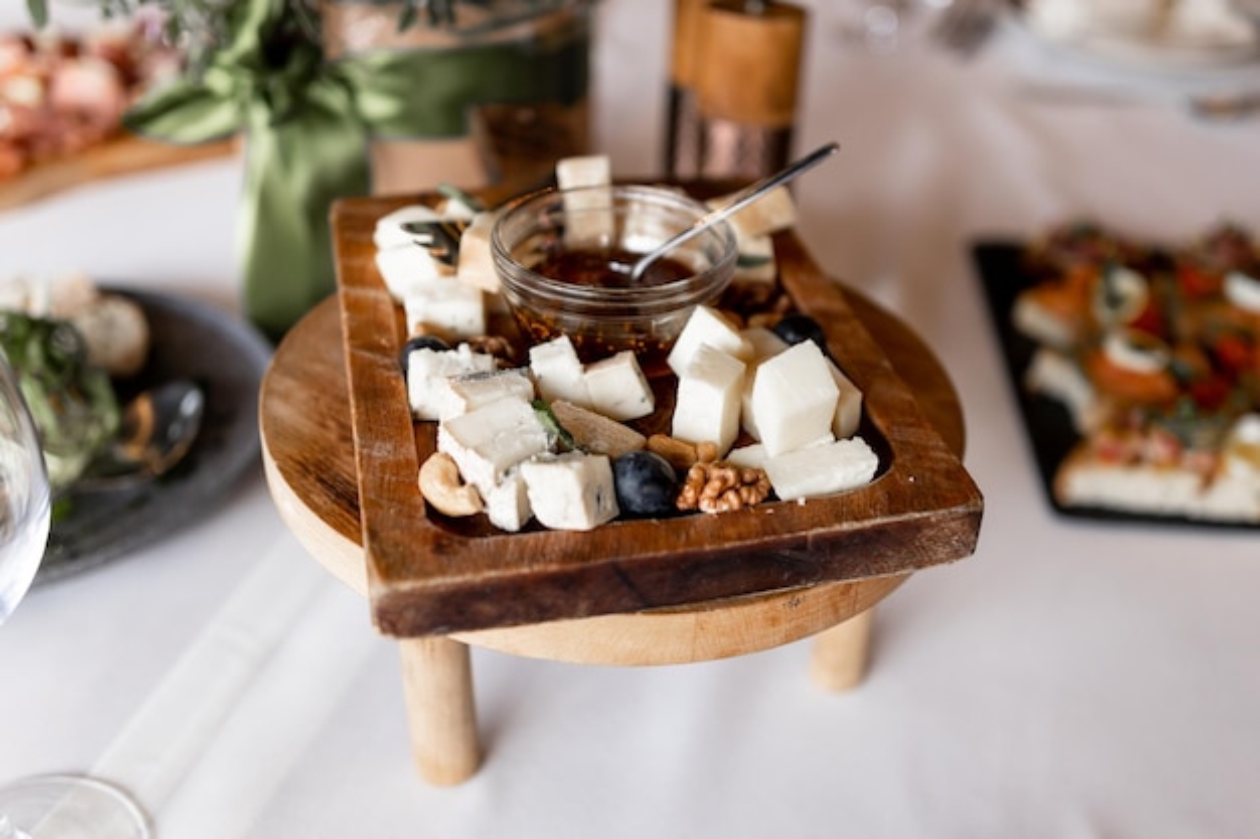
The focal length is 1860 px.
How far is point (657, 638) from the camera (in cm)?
56.7
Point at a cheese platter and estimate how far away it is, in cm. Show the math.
Pixel: (628, 548)
Edges: (357, 463), (979, 512)
Apparent span = sqrt((979 - 357)^2 + (512 - 463)^2) = 624 px
Actual span ≈ 18.8 cm
Depth = focal length * actual span / apparent span = 1860 * 18.8 / 624 = 56.0 cm
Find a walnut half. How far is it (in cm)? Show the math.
Pixel: (721, 487)
Edges: (679, 491), (769, 483)
Apparent span = sqrt((769 - 679)^2 + (491 - 483)^2) = 90 px
Actual span ≈ 2.8 cm
Depth = focal length * actual span / apparent span = 1860 * 2.8 / 90 = 57.9 cm
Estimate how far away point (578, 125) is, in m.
0.881
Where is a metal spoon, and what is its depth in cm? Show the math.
Pixel: (729, 208)
Edges: (618, 270), (838, 143)
Apparent span = sqrt((838 - 618)^2 + (270 - 143)^2) = 254 px
Actual span ≈ 8.8 cm
Depth = focal length * actual span / apparent span = 1860 * 8.8 / 254 = 64.4 cm
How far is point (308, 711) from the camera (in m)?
0.664
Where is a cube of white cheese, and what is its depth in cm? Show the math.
Pixel: (794, 399)
Edges: (779, 453), (810, 341)
Apparent span = sqrt((810 - 779)^2 + (453 - 341)^2) = 116 px
Actual span ≈ 3.7 cm
Depth = focal length * actual span / apparent span = 1860 * 3.7 / 116 = 59.3 cm
